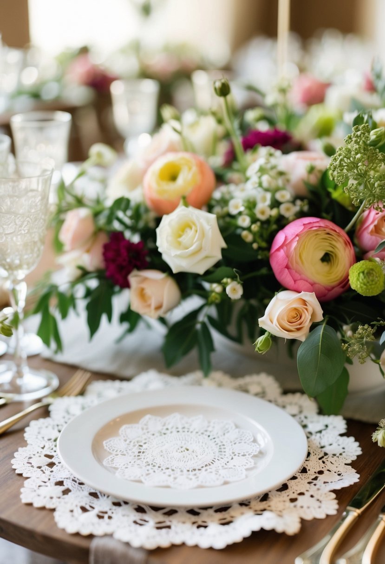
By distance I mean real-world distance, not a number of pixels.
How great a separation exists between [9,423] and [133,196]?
1.19ft

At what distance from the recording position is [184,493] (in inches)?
22.5

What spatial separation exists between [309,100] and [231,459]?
1383 mm

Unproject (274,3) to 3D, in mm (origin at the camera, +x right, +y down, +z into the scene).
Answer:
(843, -2862, 6473)

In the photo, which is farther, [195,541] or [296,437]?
[296,437]

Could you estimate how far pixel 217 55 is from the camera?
4609mm

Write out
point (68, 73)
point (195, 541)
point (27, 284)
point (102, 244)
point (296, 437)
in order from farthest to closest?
1. point (68, 73)
2. point (27, 284)
3. point (102, 244)
4. point (296, 437)
5. point (195, 541)

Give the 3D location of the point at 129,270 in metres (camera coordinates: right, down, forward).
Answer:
(-0.08, -0.02, 0.83)

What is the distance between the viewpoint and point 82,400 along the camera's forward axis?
0.77 metres

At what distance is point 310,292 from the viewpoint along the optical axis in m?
0.67

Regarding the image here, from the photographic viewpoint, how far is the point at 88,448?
2.10ft

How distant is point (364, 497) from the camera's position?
23.0 inches

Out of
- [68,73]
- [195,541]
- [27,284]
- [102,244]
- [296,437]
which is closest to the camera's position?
[195,541]

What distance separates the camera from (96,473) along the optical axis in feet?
1.95

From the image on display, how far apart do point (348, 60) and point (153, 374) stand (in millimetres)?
2619

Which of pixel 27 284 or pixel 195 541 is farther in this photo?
pixel 27 284

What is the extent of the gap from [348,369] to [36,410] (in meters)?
0.38

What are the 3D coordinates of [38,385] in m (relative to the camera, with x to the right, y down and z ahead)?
(-0.20, 0.13, 0.81)

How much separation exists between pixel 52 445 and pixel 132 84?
49.7 inches

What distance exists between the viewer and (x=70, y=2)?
4.19 metres

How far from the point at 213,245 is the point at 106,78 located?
94.7 inches

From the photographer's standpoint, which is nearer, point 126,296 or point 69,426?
point 69,426

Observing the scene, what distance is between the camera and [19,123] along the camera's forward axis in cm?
119
